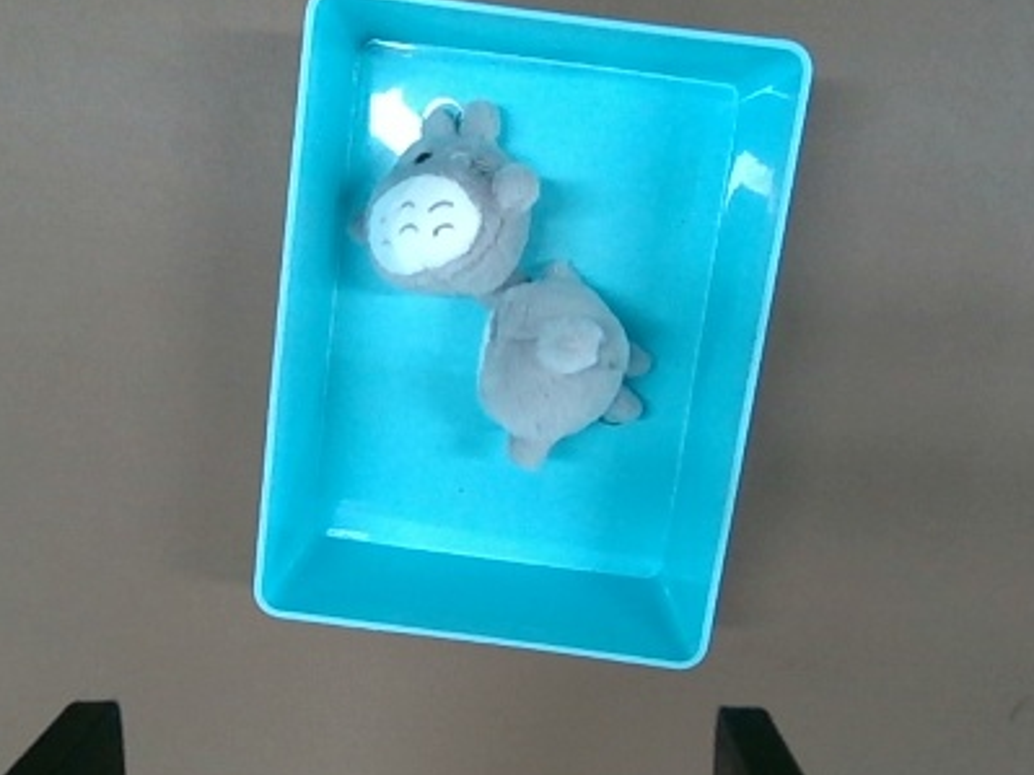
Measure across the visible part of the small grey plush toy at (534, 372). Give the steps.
Real size ~ 8.5 cm
Edge pixels: (481, 401), (620, 327)
Apparent size = sqrt((620 - 481)**2 + (401 - 327)**2) = 157 px
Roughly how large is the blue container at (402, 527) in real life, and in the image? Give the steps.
Real size ~ 32.7 cm
Edge pixels: (485, 641), (562, 16)
Apparent size = sqrt((562 - 485)**2 + (641 - 16)**2) = 630 px
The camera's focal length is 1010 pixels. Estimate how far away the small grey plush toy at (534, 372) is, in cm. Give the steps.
Depth = focal length * real size / apparent size = 1010 * 8.5 / 157 = 54.7 cm
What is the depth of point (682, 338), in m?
0.60
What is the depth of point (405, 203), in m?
0.53
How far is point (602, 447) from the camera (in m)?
0.61
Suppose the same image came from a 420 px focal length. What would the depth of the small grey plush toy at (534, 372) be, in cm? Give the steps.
Depth = focal length * real size / apparent size = 420 * 8.5 / 157 = 22.7 cm
